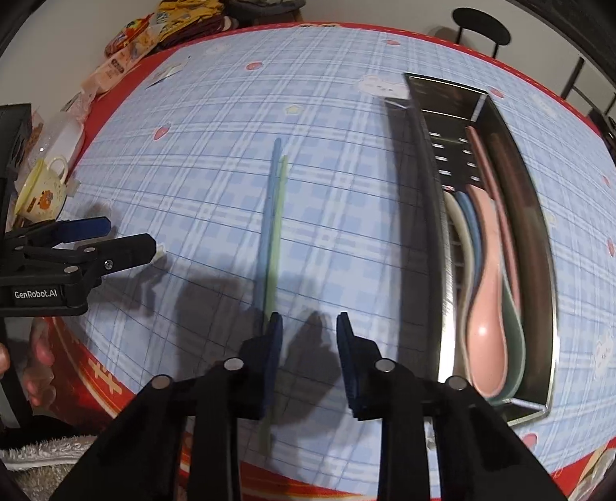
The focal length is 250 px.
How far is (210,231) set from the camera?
18.4cm

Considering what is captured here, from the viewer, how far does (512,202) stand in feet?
0.48

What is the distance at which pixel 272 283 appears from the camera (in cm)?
16.4

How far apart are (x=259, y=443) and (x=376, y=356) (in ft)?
0.38

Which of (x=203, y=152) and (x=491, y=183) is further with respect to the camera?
(x=203, y=152)

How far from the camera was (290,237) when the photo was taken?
0.570 feet

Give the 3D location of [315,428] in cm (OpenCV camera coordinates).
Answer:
(0.5, 11.3, 12.7)

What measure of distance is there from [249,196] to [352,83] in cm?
18.5

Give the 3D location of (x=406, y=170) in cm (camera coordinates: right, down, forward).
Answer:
(8.1, -6.6, 18.3)

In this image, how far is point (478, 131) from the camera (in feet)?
0.62

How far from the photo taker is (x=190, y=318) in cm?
16.2

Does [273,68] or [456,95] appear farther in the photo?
[273,68]

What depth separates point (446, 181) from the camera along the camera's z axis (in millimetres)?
174

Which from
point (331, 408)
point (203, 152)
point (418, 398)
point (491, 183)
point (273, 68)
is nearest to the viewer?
point (418, 398)

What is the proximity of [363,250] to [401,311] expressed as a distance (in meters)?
0.05

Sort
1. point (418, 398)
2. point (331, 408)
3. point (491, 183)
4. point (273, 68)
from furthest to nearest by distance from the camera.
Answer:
point (273, 68), point (491, 183), point (331, 408), point (418, 398)

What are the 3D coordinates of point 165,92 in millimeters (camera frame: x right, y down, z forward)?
(-238, -266, 296)

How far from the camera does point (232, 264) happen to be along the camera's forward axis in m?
0.17

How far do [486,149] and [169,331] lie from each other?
328 mm

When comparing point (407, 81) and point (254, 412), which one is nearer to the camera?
point (254, 412)

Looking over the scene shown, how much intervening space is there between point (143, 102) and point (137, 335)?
39.2cm

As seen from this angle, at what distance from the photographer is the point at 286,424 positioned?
0.424 ft

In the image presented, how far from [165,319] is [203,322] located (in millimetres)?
38
